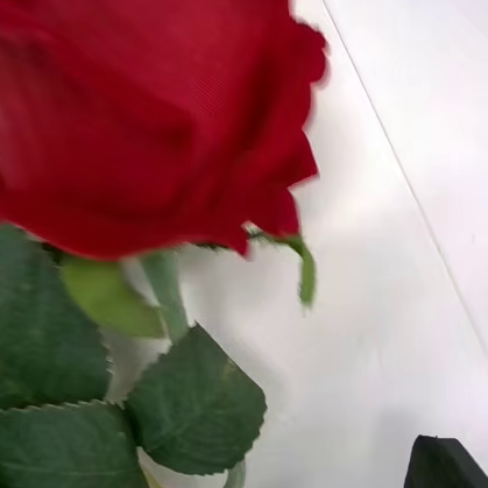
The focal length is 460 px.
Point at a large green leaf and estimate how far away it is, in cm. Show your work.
Pixel: (193, 407)
Edge pixels: (152, 366), (240, 459)
Span in pixels = √((240 − 152)² + (459 − 366)²) = 128 px
True span ≈ 3.1 cm
Depth = focal length × true span / span in pixels = 460 × 3.1 / 128 = 11.1 cm
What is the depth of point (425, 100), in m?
0.139
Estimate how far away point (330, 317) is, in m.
0.135
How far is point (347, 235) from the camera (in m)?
0.135
